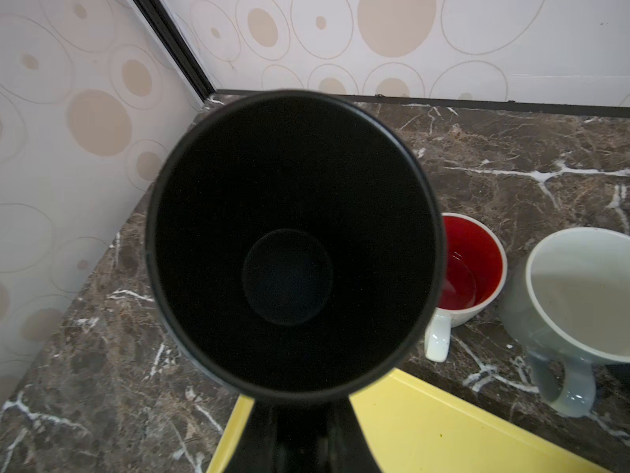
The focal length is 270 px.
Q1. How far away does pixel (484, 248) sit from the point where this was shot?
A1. 245 millimeters

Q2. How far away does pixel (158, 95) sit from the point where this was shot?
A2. 542 millimeters

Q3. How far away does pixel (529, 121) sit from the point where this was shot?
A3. 354 millimeters

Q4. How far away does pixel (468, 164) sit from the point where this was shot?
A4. 351 millimeters

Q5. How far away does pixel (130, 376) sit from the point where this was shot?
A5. 348 millimeters

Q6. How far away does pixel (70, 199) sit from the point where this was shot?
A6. 446 millimeters

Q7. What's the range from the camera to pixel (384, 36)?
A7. 393 millimeters

